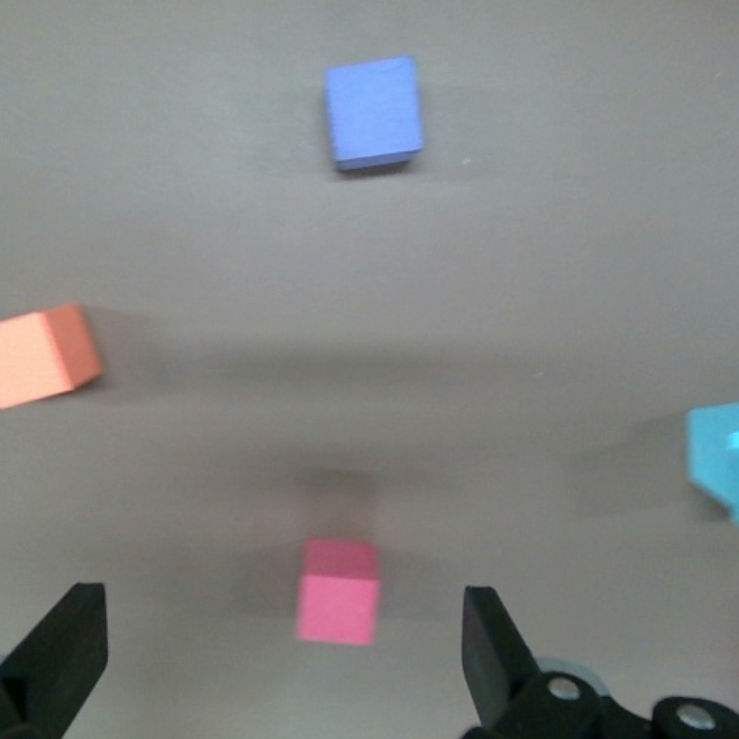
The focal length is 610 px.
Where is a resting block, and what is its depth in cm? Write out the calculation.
Location: (339, 583)
Opposite edges: (334, 643), (344, 541)
Apparent size = √((344 - 334)² + (643 - 541)²) = 102 px
Physical size ≈ 8.1 cm
Distance from the camera = focal length × physical size / apparent size = 610 × 8.1 / 102 = 48.4 cm
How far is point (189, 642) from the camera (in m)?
0.558
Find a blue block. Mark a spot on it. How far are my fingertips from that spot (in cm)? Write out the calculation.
Where the fingertips would meet: at (287, 599), depth ≈ 16.4 cm
Blue block: at (374, 105), depth ≈ 39.2 cm
Forward = object depth - fingertip depth = 39.2 - 16.4 = 22.8 cm
Right of the fingertips ≈ 4.2 cm
Down from the fingertips ≈ -23.5 cm
Total distance = √(forward² + right² + down²) = √(22.8² + 4.2² + (-23.5)²) = 33.0 cm
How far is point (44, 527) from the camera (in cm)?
53.3
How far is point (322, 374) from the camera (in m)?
0.496
